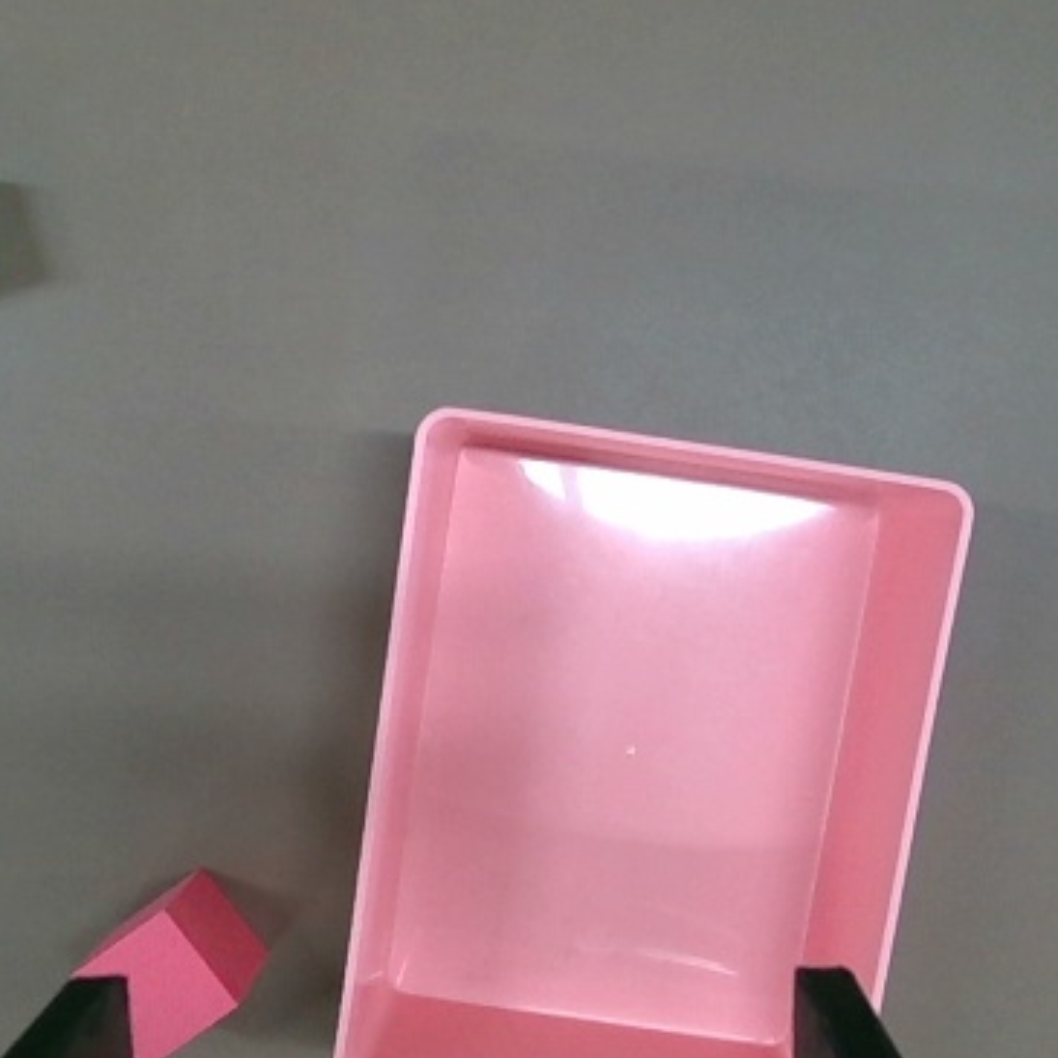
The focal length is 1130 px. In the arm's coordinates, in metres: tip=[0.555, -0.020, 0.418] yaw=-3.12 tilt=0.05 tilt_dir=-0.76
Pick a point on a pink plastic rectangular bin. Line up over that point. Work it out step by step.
Pink plastic rectangular bin: at (668, 647)
Where the gripper would land: (537, 630)
Offset right in the image ≈ 0.067 m
Offset up in the image ≈ -0.009 m
Image right, in the arm's axes = (cos(yaw), sin(yaw)) = (cos(-3.12), sin(-3.12)) = (-1.000, -0.022)
Image up, in the arm's axes = (-sin(yaw), cos(yaw)) = (0.022, -1.000)
Move = offset right · image right + offset up · image up = 0.067 · (-1.000, -0.022) + (-0.009) · (0.022, -1.000) = (-0.067, 0.008) m
Target = tip + move = (0.555, -0.020) + (-0.067, 0.008) = (0.488, -0.012) m
Length of the move = √((-0.067)² + 0.008²) = 0.067 m
Lined up to begin with (within 0.02 m)? 0.067 ≥ 0.02, so no
